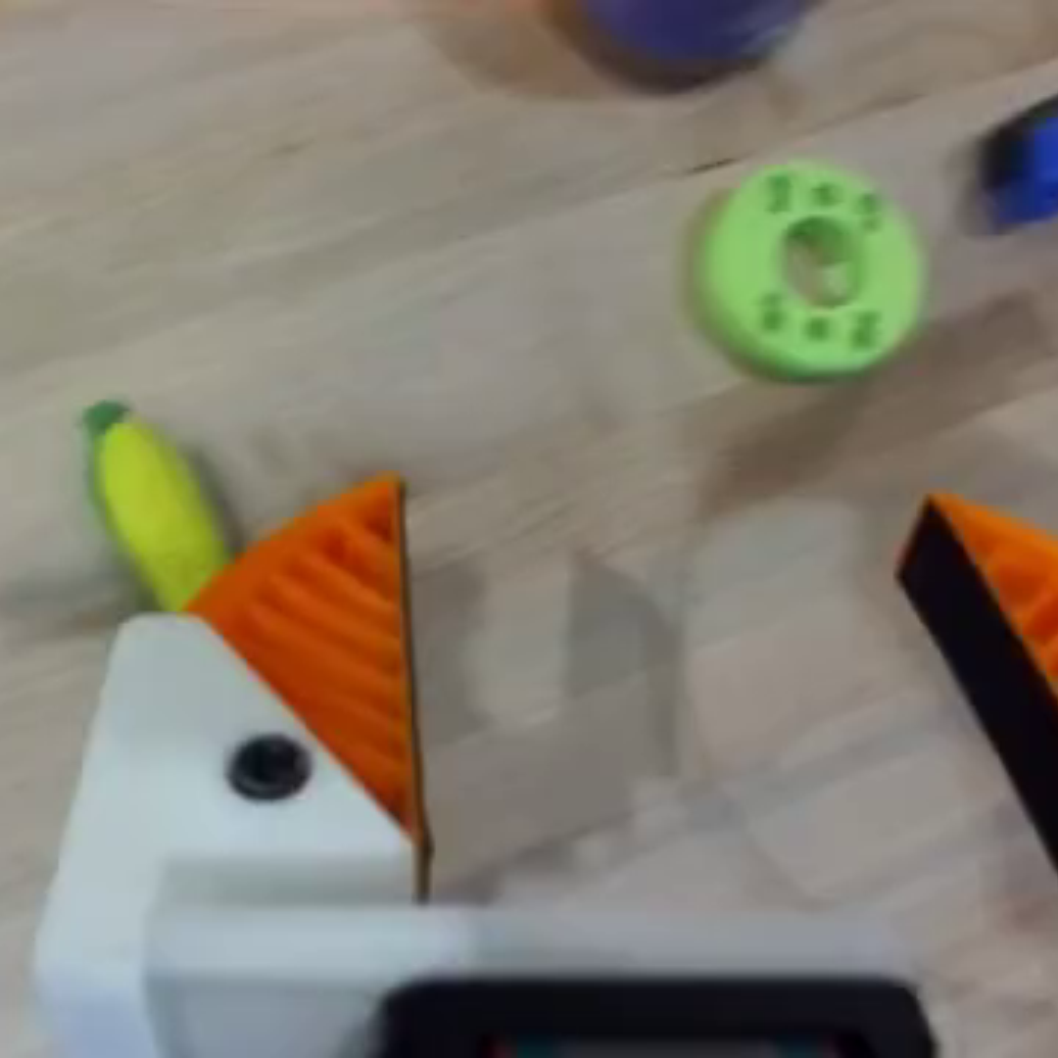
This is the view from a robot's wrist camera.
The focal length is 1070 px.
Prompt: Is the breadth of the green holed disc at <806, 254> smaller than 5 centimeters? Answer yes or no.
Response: No

